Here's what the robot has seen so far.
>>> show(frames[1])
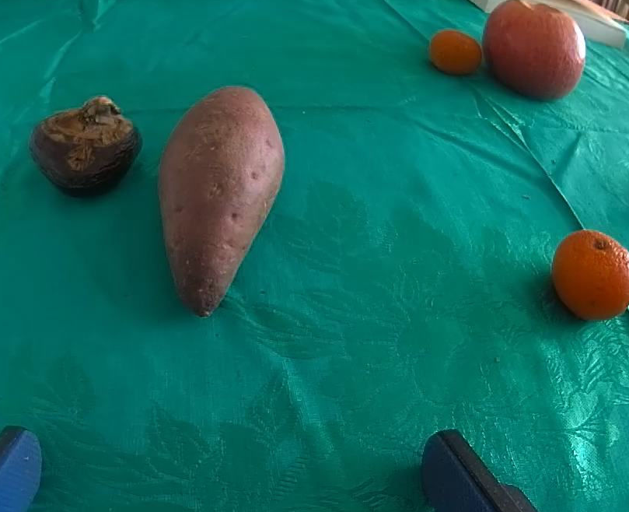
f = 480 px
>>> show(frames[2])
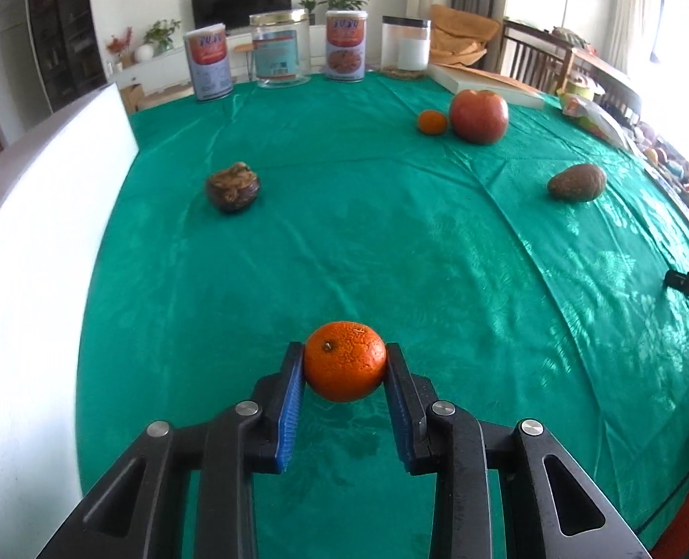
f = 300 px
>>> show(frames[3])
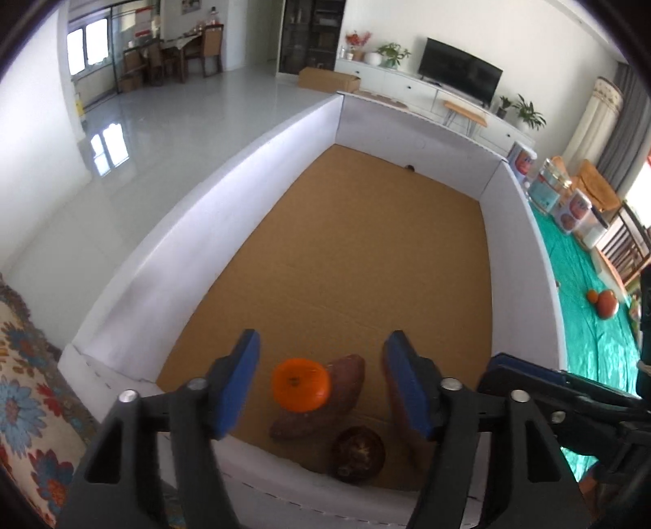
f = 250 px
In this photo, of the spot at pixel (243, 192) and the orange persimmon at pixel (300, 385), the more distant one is the spot at pixel (243, 192).
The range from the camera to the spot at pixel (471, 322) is 230 millimeters.
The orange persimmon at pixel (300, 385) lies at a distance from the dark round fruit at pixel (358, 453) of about 68 millimeters.
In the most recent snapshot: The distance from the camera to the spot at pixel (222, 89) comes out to 2325 millimeters.
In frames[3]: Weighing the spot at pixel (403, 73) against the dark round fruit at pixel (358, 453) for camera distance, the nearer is the dark round fruit at pixel (358, 453).
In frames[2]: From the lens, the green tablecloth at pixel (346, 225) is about 197 millimeters away.
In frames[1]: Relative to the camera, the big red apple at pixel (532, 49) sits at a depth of 240 millimeters.
